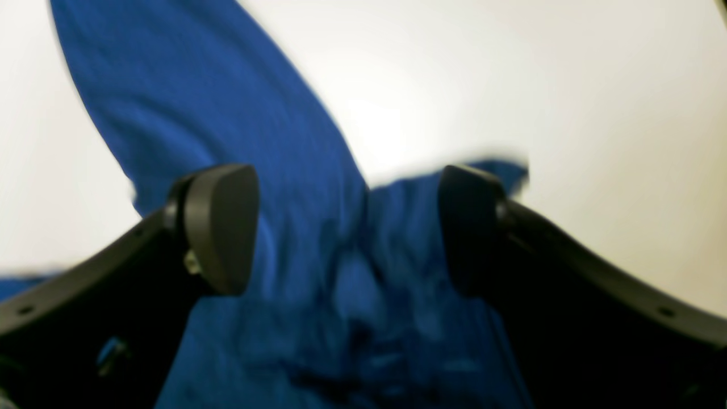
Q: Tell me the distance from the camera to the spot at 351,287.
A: About 0.189 m from the camera.
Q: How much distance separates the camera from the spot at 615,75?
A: It's about 0.171 m away.
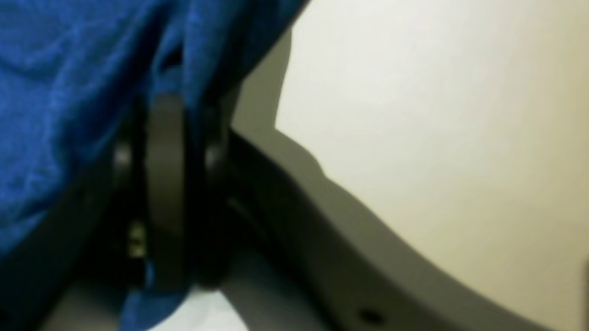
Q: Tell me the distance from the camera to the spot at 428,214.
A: About 0.100 m from the camera.
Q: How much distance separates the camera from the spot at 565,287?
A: It's about 0.092 m away.
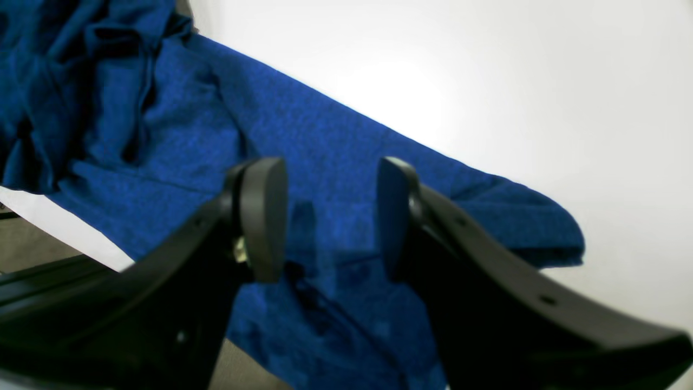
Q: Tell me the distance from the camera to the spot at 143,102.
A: About 0.192 m from the camera.
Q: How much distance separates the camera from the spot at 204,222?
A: It's about 0.078 m away.
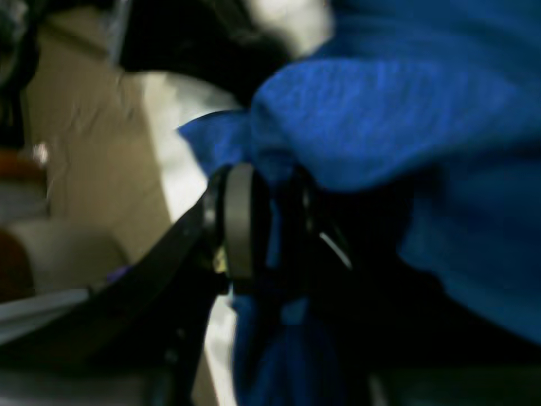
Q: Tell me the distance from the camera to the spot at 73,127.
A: About 1.534 m from the camera.
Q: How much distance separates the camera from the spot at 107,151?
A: It's about 1.384 m away.
